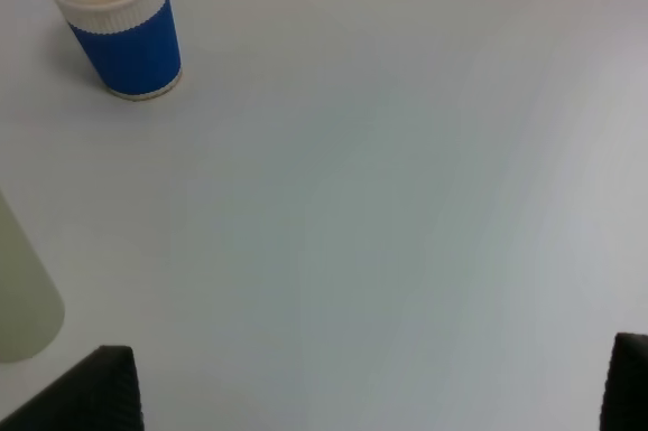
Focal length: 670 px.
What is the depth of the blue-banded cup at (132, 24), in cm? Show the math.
Actual size ≈ 6.4 cm
Opposite edges: (74, 35), (173, 17)
Apparent size = √((173 − 74)² + (35 − 17)²) = 101 px
Depth = focal length × actual size / apparent size = 670 × 6.4 / 101 = 42.5 cm
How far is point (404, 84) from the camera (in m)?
0.49
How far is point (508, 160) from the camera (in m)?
0.45
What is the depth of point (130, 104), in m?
0.49
